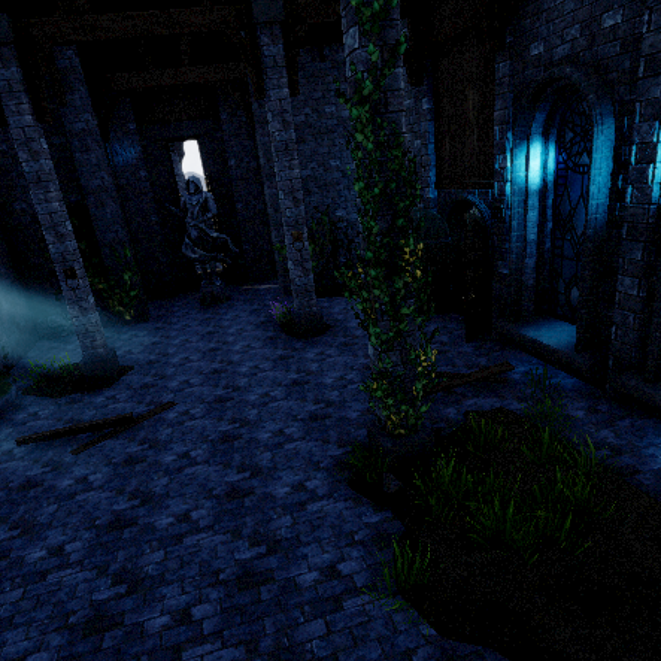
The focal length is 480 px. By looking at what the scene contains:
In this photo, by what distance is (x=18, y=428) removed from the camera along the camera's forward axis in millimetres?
8713

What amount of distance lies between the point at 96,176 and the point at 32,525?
10618mm

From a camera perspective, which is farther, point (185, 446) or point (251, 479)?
point (185, 446)

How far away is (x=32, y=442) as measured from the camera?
319 inches

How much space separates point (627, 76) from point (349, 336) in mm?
6969

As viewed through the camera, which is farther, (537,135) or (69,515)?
(537,135)

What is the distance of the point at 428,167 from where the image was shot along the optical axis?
38.2 ft

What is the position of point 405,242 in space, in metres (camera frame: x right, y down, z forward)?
(0.80, -0.95, 5.30)

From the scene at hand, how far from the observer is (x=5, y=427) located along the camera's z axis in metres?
8.84

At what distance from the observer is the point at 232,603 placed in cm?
452

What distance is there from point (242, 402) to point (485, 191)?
21.0 feet

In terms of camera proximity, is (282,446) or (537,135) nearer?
(282,446)

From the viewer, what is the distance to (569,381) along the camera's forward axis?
26.7 feet

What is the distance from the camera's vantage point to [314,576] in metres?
4.74

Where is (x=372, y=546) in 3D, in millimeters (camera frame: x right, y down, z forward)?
(440, 2339, 5049)

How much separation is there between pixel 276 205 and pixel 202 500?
10.9m

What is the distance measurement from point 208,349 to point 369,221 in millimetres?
7595

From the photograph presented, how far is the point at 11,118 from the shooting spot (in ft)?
29.4

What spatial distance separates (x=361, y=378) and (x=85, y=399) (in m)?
5.74

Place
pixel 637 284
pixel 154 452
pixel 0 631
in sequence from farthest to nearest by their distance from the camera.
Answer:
pixel 154 452 → pixel 637 284 → pixel 0 631

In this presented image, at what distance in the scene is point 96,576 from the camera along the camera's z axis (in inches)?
198

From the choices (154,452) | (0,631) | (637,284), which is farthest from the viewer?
(154,452)

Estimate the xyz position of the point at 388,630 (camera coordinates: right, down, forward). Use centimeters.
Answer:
(51, 265, 410)
